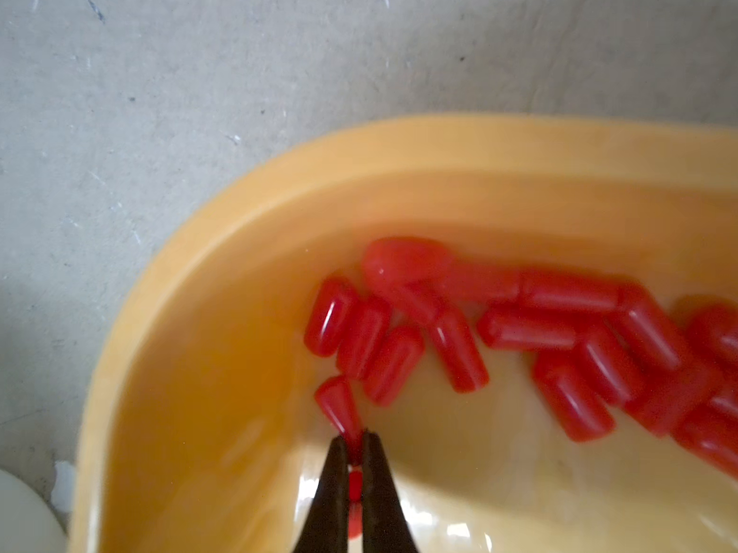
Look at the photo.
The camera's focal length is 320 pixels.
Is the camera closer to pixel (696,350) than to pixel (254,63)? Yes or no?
Yes.

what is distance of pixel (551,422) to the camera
Around 0.097 m.

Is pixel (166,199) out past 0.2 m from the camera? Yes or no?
No.

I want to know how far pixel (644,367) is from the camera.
Around 0.089 m.

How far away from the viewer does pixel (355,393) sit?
Around 0.104 m.

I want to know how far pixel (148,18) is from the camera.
Around 0.111 m.

